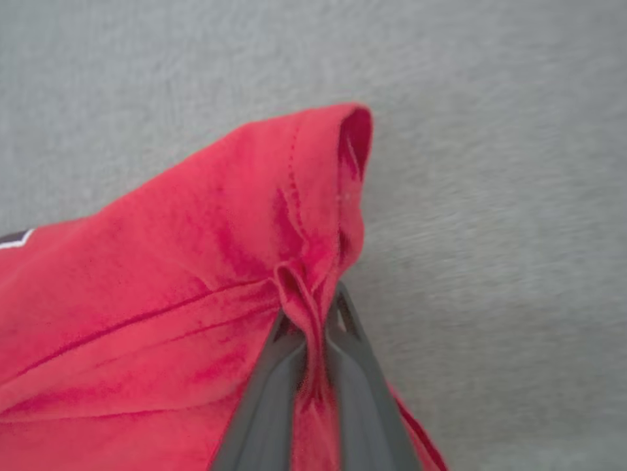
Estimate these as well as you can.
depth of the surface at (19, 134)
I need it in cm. 18.7cm
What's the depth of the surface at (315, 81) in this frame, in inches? 6.4in
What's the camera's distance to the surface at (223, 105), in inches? 6.6in
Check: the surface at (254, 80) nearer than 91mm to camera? nope
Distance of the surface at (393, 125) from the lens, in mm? 150mm
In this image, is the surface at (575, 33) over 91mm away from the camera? yep
